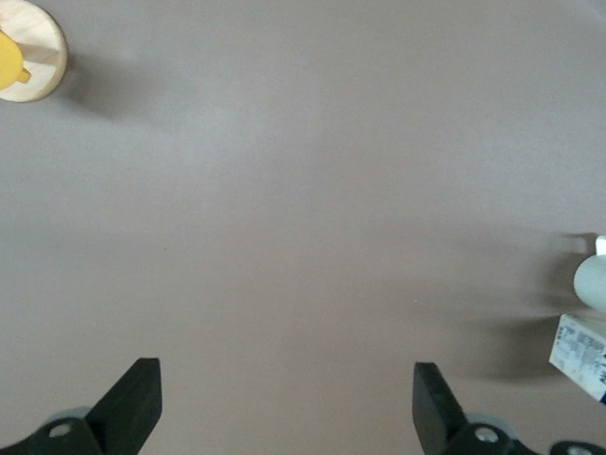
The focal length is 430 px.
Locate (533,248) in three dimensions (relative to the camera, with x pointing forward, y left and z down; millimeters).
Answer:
(572, -313, 28)

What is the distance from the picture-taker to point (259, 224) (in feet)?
1.948

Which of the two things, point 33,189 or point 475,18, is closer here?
point 475,18

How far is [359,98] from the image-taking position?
22.23 inches

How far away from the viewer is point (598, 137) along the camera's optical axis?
0.550m

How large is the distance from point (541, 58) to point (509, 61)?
41 millimetres

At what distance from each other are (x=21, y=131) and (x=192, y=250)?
0.288 m

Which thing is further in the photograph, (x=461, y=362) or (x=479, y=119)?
(x=461, y=362)

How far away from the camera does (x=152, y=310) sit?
61.9 centimetres

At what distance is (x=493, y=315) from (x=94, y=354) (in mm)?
573

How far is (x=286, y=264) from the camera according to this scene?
59.7cm

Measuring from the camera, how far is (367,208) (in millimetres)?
581

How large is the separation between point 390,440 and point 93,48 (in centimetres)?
68.5

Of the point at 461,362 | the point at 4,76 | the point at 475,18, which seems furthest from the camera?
the point at 461,362

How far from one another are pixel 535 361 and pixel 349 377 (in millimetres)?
262

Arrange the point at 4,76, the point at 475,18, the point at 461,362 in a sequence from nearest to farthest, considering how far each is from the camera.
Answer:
the point at 4,76 → the point at 475,18 → the point at 461,362

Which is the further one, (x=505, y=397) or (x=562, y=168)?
(x=505, y=397)

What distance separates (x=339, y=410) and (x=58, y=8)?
2.213ft

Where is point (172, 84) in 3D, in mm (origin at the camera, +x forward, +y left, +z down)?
(579, 176, -192)

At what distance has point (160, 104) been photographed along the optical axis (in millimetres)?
584

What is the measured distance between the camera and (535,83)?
1.796 feet

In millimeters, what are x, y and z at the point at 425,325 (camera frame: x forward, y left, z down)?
(594, -172, 137)

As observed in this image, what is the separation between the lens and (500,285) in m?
0.581
